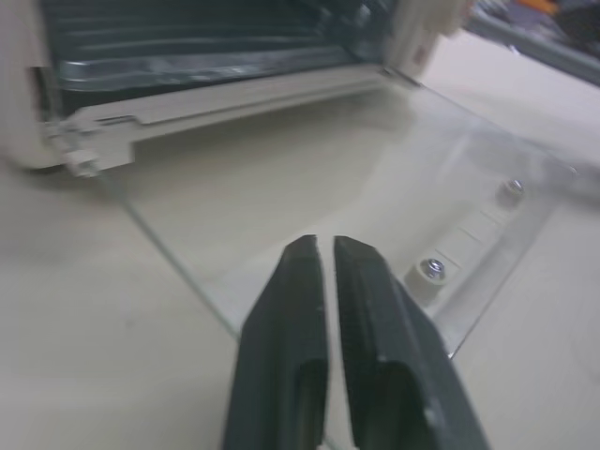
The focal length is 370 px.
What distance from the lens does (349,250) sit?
0.083m

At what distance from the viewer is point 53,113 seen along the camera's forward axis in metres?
0.144

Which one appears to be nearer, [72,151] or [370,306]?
[370,306]

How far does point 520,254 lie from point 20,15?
25.9cm

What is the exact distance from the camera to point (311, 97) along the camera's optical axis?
243 mm

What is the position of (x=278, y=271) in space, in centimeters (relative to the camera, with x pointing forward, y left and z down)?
(7.9, 0.5, 1.0)

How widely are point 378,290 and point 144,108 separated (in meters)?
0.138

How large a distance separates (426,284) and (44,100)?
0.579ft

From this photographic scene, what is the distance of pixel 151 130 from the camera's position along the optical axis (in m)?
0.164

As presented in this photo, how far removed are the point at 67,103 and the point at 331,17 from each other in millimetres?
243

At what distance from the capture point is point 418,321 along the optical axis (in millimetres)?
67

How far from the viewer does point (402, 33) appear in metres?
0.288

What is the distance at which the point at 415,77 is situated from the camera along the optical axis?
1.051 feet

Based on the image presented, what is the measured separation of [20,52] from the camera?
127 mm

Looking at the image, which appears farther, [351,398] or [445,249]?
[445,249]

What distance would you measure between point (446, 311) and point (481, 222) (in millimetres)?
88

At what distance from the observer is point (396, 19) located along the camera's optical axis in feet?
0.942

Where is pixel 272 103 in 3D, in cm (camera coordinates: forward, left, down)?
(21.3, 1.6, -7.1)

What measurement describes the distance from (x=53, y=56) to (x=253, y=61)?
10.4cm

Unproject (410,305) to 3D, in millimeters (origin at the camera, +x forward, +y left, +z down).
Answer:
(69, -21, 15)
